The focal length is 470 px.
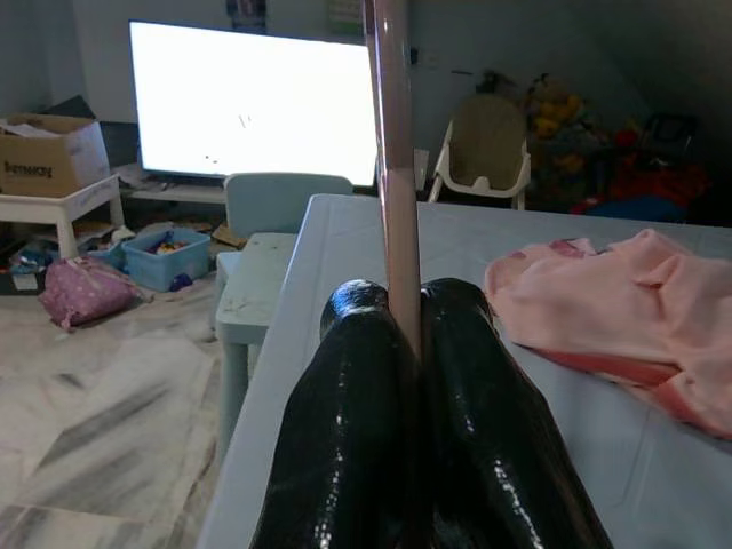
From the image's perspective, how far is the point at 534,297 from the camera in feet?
1.132

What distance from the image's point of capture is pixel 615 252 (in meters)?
0.342

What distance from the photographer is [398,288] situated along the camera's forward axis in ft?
0.281

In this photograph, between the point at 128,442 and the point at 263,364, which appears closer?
the point at 263,364

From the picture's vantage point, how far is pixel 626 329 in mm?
295

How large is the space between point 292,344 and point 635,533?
20.2 centimetres

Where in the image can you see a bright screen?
(253, 114)

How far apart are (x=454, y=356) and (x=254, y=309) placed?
0.854 meters

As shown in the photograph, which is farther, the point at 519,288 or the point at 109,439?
the point at 109,439

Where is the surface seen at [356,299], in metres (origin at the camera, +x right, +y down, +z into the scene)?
(-0.002, 0.005, 0.089)

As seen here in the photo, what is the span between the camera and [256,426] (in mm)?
228

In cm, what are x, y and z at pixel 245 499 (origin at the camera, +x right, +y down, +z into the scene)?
(-5.1, 9.2, 18.8)

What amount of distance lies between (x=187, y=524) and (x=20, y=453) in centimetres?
47.5

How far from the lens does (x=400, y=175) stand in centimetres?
8.9

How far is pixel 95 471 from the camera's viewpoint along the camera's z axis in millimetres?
1068

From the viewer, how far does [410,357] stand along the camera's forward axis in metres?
0.078

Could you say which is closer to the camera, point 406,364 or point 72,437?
point 406,364

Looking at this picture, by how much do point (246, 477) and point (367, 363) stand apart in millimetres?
162
